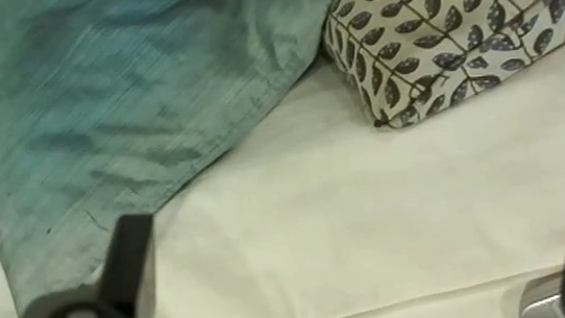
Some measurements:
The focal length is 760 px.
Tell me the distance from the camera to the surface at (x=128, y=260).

~13.3 cm.

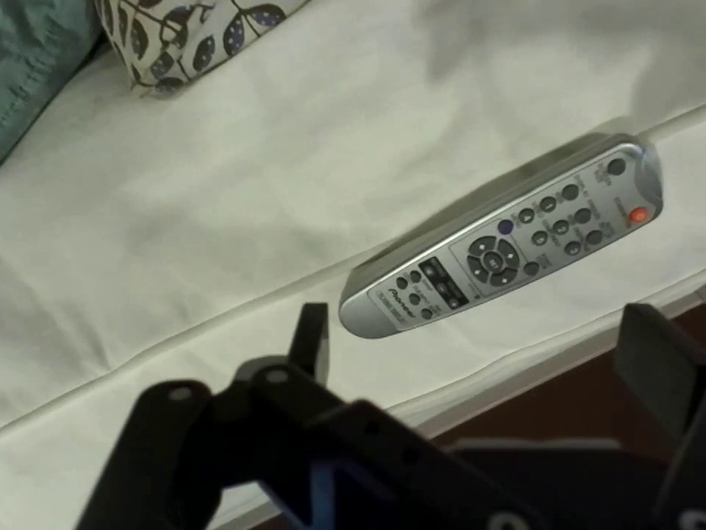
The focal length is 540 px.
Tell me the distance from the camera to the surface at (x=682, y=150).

~24.1 cm.

